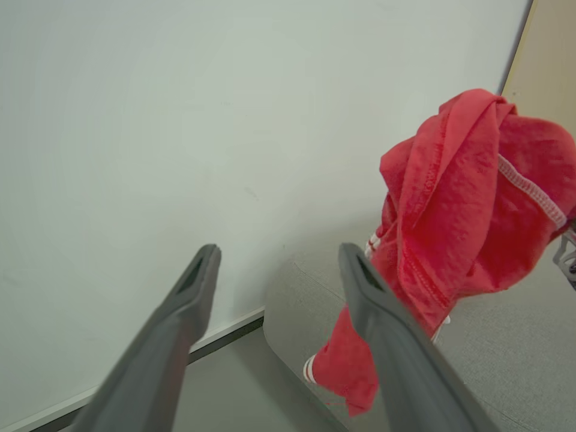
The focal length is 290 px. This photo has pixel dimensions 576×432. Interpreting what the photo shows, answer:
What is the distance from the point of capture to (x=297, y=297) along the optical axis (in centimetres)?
58.8

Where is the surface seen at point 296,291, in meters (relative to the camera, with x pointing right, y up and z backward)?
(0.016, -0.153, -0.591)

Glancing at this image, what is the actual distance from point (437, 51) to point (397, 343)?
43.16 inches

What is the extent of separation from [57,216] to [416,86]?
98.5cm

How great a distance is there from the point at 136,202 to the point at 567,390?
2.290 ft

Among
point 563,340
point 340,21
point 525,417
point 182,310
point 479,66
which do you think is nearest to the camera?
point 182,310

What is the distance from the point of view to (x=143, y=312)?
57.4 centimetres

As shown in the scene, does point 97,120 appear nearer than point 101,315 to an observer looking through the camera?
Yes

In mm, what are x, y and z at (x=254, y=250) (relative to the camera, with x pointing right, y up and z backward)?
(-86, -86, -727)

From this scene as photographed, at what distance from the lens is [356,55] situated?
27.81 inches

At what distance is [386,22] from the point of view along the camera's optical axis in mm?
728

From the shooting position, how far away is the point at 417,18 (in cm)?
80.3

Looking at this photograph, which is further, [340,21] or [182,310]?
[340,21]

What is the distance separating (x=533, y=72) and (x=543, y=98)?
0.117 metres

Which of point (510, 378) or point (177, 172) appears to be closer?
point (510, 378)

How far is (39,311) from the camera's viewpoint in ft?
1.437

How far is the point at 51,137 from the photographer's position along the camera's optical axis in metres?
0.378

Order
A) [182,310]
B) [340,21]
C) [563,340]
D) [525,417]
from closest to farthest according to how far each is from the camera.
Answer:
[182,310] < [525,417] < [563,340] < [340,21]

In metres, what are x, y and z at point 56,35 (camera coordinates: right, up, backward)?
(-0.293, 0.230, -0.348)

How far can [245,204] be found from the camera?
2.157 ft

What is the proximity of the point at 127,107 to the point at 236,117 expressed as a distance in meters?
0.195

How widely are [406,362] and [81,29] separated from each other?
0.504m

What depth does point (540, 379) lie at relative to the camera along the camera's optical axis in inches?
15.23
